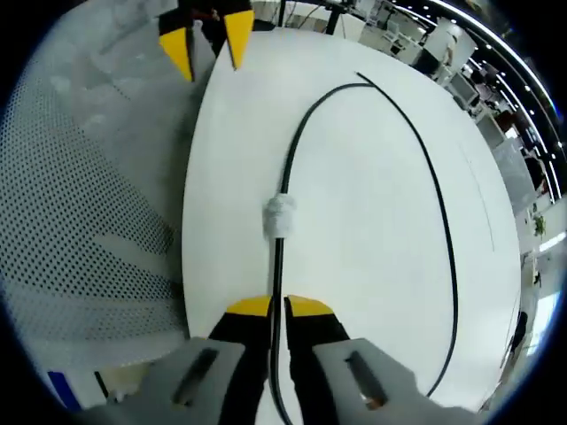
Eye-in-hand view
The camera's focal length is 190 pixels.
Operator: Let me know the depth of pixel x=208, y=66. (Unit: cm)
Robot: I'd estimate 21.6 cm.
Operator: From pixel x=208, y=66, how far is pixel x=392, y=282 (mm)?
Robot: Straight line: 389 mm.
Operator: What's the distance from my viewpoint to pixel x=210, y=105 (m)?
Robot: It's roughly 0.179 m from the lens.
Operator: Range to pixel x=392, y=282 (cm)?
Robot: Pixel x=392, y=282 sits about 15.0 cm away.
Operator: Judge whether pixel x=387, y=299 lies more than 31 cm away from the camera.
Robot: no
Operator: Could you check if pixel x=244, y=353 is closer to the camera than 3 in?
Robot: yes
